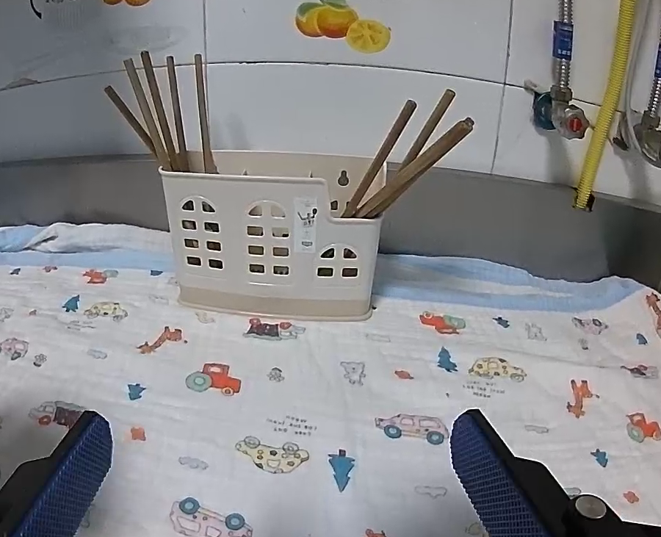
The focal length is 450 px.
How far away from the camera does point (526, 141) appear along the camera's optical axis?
0.481 m

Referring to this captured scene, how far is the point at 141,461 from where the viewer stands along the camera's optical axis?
276 mm

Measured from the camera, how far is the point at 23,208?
1.698ft

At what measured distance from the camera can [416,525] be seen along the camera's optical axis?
252mm

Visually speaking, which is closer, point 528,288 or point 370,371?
point 370,371

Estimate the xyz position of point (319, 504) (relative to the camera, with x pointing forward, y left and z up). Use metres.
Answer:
(0.263, 0.004, -0.151)

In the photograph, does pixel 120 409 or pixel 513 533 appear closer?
pixel 513 533

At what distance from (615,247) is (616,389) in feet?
0.756

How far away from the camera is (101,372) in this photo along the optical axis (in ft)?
1.129

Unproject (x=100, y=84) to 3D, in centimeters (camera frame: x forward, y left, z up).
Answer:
(46.3, 27.1, 22.7)

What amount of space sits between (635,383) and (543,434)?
0.472 ft

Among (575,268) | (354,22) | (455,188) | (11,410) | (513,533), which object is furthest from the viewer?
(575,268)

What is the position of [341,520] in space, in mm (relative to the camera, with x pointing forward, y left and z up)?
(253, -11, -157)

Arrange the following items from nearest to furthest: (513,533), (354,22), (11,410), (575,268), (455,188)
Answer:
(513,533) → (11,410) → (354,22) → (455,188) → (575,268)

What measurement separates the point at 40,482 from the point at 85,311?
1.295 ft

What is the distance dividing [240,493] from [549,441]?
239mm

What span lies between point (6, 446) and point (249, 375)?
8.30 inches

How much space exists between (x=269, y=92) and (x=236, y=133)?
0.063 metres

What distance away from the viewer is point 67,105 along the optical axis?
0.474m

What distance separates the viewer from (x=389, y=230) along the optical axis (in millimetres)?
520

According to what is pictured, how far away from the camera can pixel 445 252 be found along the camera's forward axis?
52.9cm

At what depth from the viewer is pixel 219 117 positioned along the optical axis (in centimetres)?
48.6

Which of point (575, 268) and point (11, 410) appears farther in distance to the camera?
point (575, 268)
